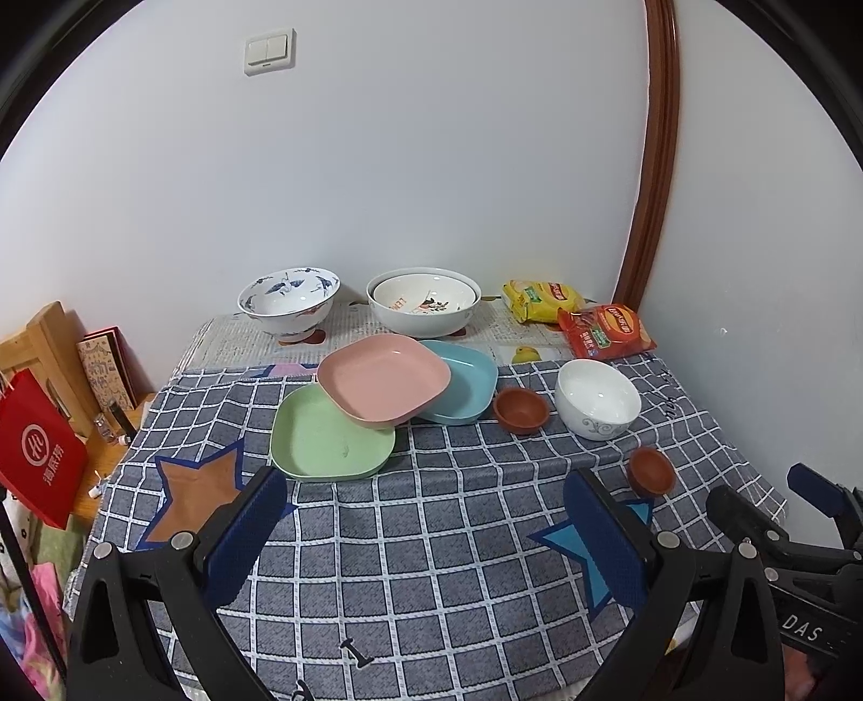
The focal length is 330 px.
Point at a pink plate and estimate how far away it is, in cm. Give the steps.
Pixel: (384, 374)
Opposite edges: (339, 407), (427, 348)
Size in pixels = √((427 - 339)² + (407 - 348)²) = 106 px
Physical size ≈ 13.5 cm
Distance = focal length × physical size / size in pixels = 330 × 13.5 / 106 = 42.0 cm
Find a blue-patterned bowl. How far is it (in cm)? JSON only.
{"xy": [289, 302], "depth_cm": 58.5}
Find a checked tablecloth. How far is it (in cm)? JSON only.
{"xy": [431, 567], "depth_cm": 26.9}
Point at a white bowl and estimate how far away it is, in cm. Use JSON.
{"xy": [597, 397], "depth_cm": 42.4}
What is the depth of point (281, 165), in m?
0.467
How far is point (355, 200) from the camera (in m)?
0.539
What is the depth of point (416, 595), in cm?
24.6
